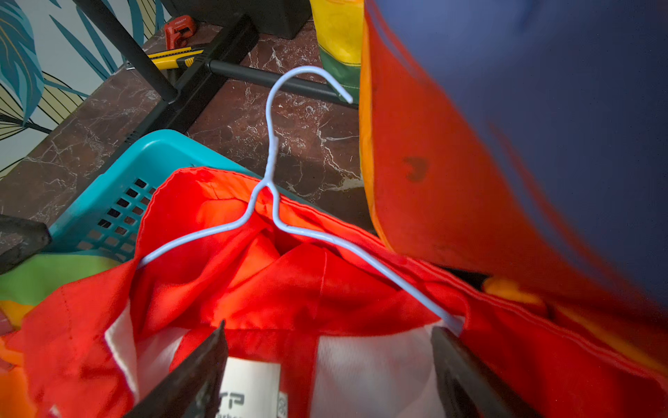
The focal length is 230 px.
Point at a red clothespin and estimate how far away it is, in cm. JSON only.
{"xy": [182, 28], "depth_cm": 46.4}
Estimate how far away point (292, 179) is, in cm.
29.8
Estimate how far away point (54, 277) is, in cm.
16.8
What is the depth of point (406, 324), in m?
0.118
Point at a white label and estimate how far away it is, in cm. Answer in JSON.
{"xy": [249, 388], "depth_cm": 10.9}
